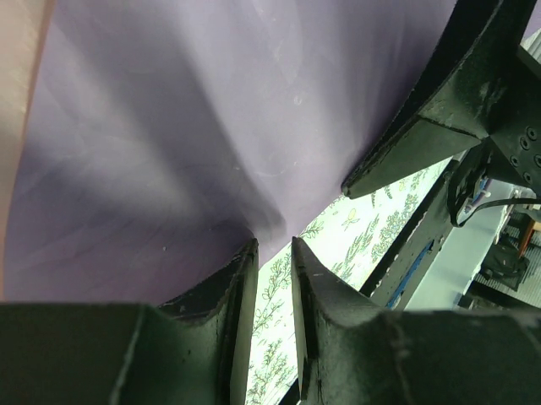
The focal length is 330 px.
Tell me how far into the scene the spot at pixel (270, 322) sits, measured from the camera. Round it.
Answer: Approximately 0.19 meters.
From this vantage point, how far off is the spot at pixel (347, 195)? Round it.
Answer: Approximately 0.18 meters.
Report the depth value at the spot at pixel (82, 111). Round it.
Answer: Approximately 0.08 meters.
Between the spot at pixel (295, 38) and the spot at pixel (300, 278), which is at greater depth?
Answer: The spot at pixel (295, 38).
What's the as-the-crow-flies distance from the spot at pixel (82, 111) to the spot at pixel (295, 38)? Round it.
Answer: Approximately 0.08 meters.
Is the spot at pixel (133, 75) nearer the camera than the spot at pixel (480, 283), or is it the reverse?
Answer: The spot at pixel (133, 75).
